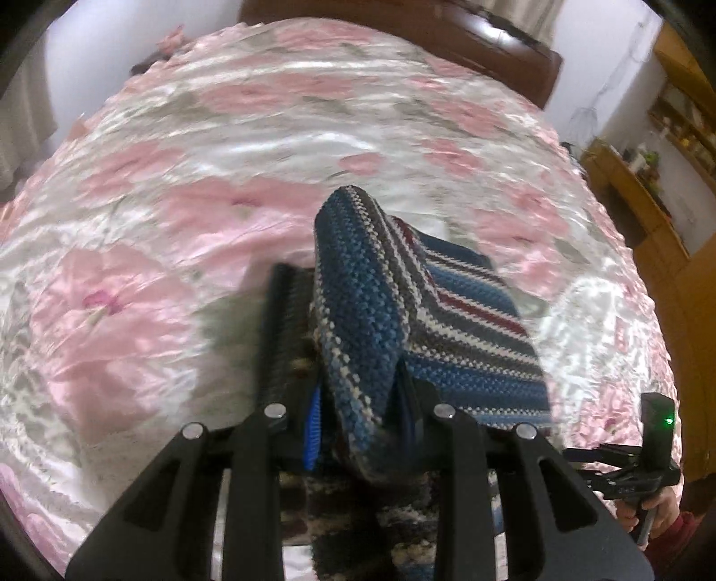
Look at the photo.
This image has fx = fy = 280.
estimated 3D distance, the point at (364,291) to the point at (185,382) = 17.1 centimetres
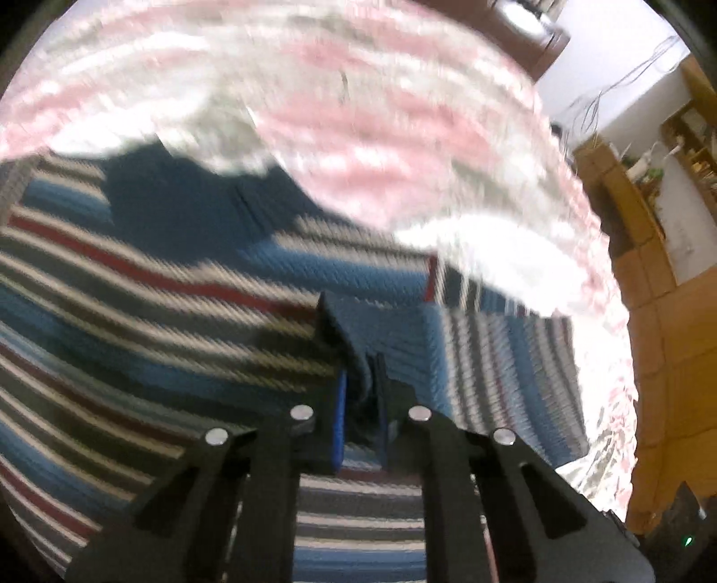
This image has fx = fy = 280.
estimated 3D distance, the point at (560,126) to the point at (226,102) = 181.7 centimetres
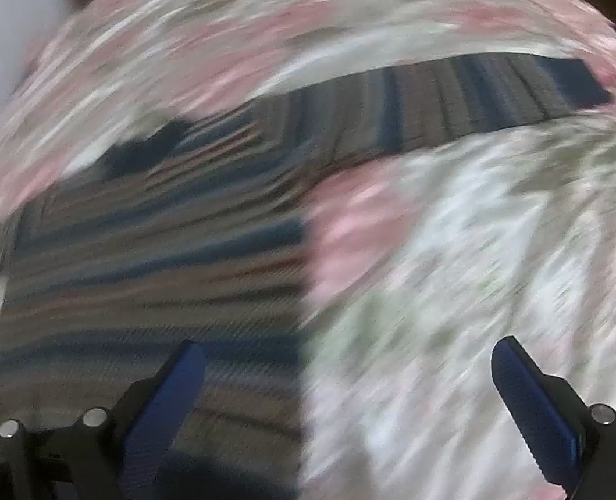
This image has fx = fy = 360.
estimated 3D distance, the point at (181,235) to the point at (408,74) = 33.6 centimetres
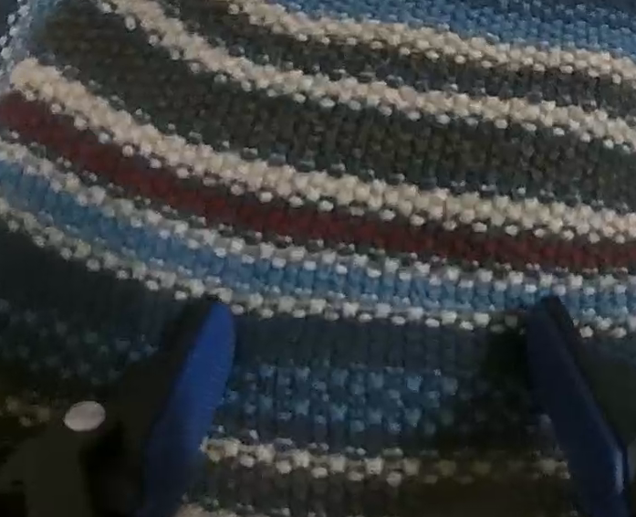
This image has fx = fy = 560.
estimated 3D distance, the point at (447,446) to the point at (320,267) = 4.4 centimetres
